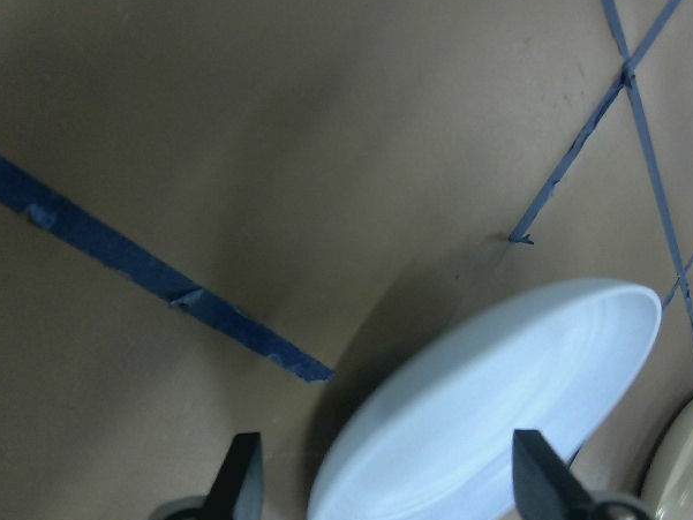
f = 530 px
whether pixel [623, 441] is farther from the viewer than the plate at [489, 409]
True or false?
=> true
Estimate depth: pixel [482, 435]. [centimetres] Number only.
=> 30.8
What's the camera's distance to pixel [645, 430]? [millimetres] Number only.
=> 499
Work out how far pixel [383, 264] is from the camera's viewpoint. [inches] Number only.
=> 8.8
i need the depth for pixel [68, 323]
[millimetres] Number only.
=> 157
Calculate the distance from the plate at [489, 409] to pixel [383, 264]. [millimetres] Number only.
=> 132
